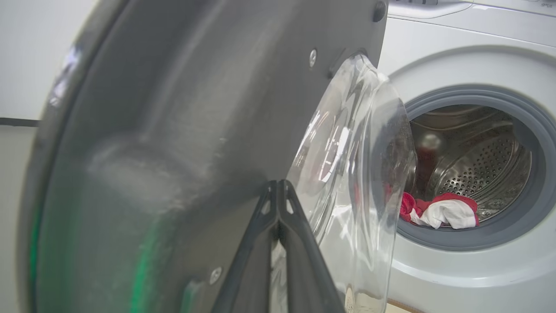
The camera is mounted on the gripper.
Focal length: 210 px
Q1. what is distance of the surface at x=408, y=44 to the camera
(in inches)
A1. 14 inches, roughly.

Q2. How distant is the surface at x=461, y=276 from the surface at x=423, y=165 in inches?
A2. approx 14 inches

Q3. What margin of depth does the surface at x=468, y=250 have over the surface at x=429, y=58 in inches?
A3. The surface at x=468, y=250 is 3 inches farther back.

Q4. I want to know how far the surface at x=457, y=207 is from the camera. (in inches)
A4. I'd say 17 inches.

Q5. in the picture how much farther away the surface at x=423, y=165 is than the surface at x=458, y=292
(in inches)
A5. Around 10 inches, I think.

Q6. Calculate the distance from the surface at x=408, y=44 to the surface at x=457, y=207. (in inches)
A6. Around 14 inches.

